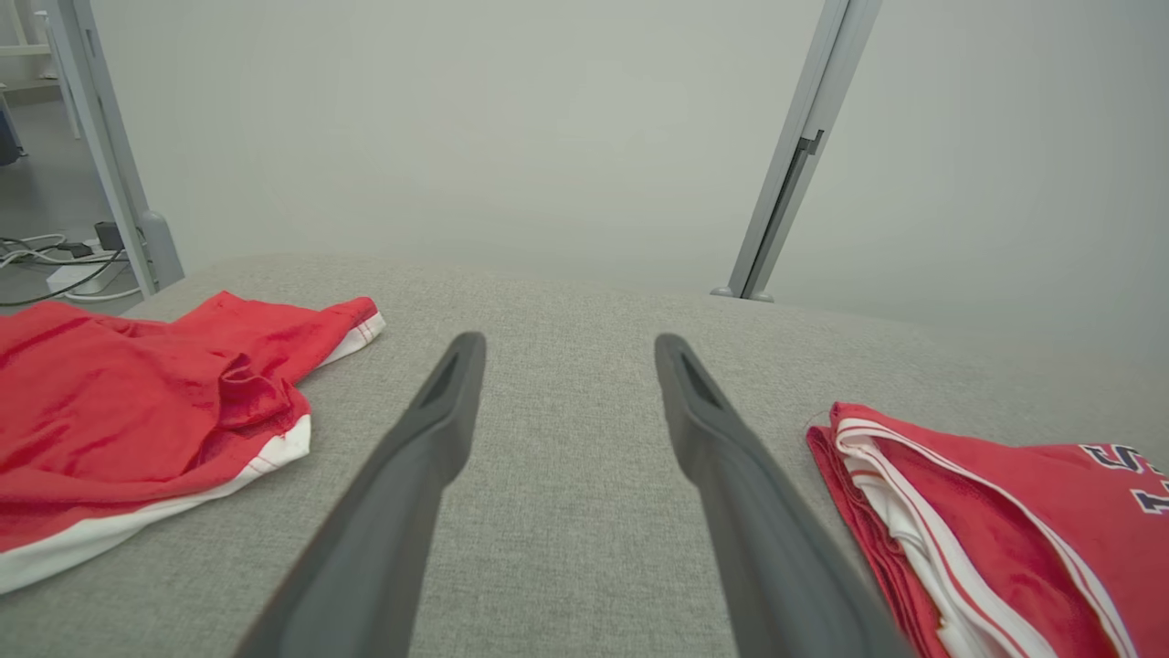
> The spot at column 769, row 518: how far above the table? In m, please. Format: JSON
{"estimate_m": 0.13}
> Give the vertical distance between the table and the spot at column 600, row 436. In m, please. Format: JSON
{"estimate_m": 0.00}
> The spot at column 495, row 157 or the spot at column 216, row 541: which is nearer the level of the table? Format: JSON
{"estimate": "spot at column 216, row 541"}
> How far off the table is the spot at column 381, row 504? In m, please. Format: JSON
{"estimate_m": 0.13}
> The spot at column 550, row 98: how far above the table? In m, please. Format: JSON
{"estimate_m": 0.12}
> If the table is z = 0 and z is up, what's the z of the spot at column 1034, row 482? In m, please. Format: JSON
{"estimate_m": 0.04}
